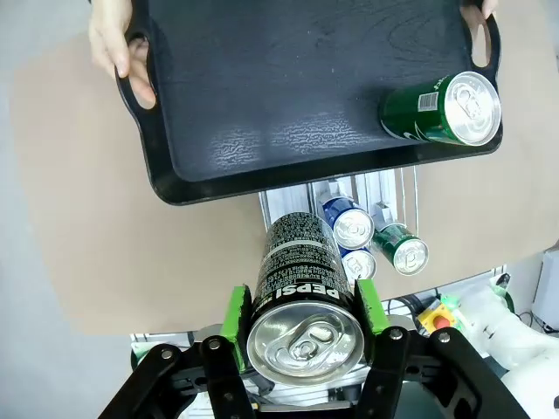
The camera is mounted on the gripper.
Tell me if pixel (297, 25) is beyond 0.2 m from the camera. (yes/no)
Yes.
